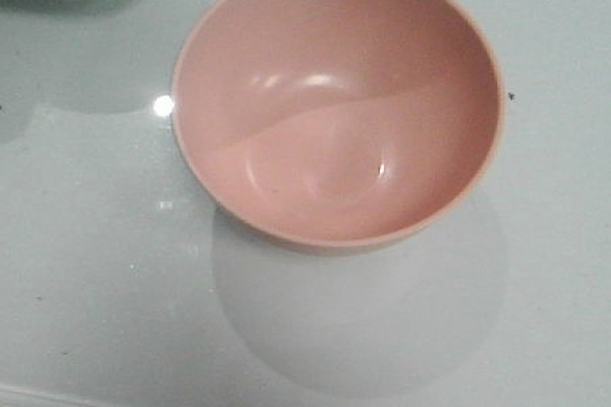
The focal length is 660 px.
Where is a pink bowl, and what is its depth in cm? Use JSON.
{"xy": [339, 108], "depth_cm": 32.8}
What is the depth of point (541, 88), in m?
0.34
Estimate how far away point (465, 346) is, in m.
0.30
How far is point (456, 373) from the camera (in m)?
0.29
